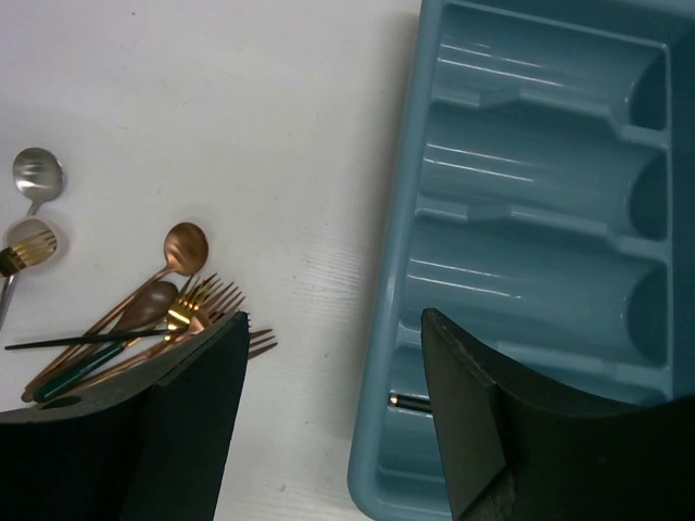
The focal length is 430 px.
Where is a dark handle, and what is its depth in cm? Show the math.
Pixel: (54, 388)
Edge pixels: (35, 400), (123, 344)
Size in the image = sqrt((123 - 35)**2 + (400 - 344)**2) = 104 px
Real size ~ 8.8 cm
Distance = focal length * real size / size in the image = 430 * 8.8 / 104 = 36.4 cm
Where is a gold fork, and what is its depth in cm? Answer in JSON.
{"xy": [33, 250], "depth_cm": 39.3}
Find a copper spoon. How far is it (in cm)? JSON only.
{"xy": [187, 249], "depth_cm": 40.1}
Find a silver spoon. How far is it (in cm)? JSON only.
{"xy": [37, 170], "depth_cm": 40.8}
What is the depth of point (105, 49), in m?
0.46
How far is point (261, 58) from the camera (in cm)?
47.3
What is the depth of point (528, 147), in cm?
44.0
